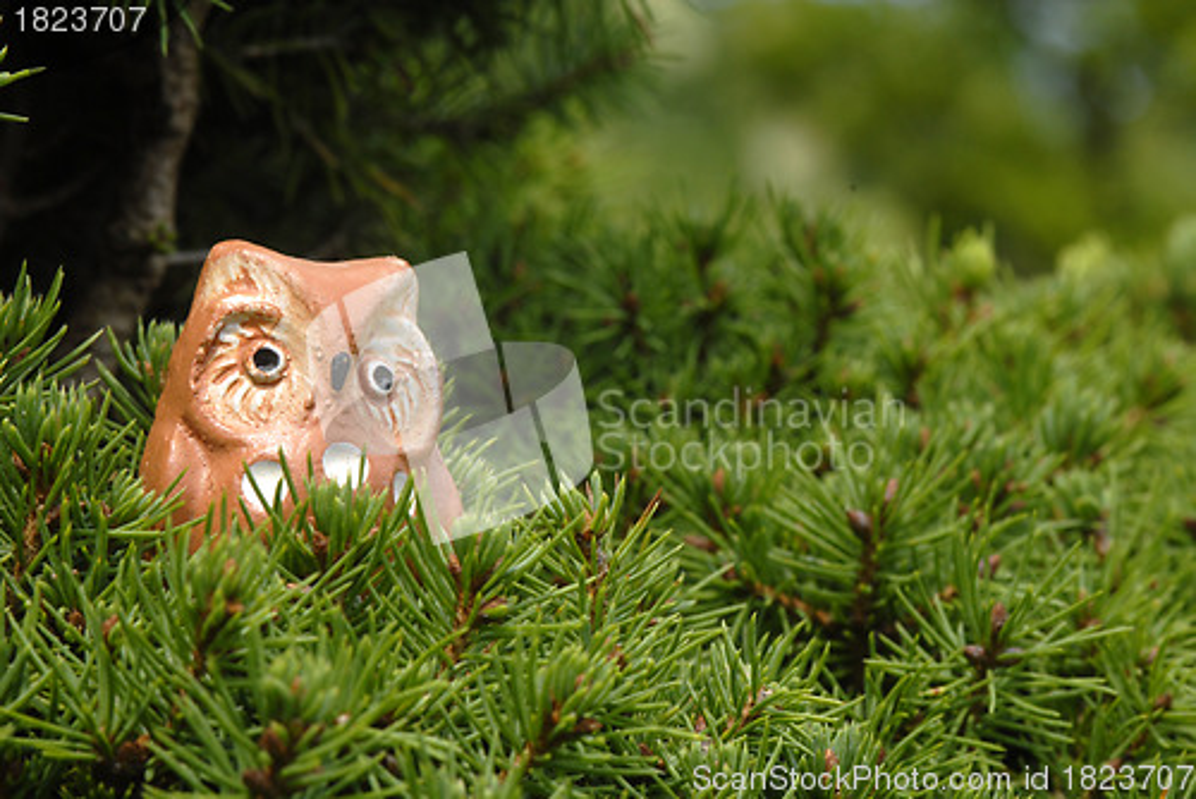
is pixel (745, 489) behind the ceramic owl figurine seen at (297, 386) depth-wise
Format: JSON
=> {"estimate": true}
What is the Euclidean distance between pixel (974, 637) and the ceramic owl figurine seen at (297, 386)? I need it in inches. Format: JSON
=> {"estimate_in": 4.8}
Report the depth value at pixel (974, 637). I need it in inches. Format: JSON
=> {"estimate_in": 10.4}
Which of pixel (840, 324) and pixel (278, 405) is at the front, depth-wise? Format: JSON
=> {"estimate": "pixel (278, 405)"}
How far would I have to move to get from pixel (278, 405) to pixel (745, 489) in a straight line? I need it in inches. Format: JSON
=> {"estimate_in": 3.7}
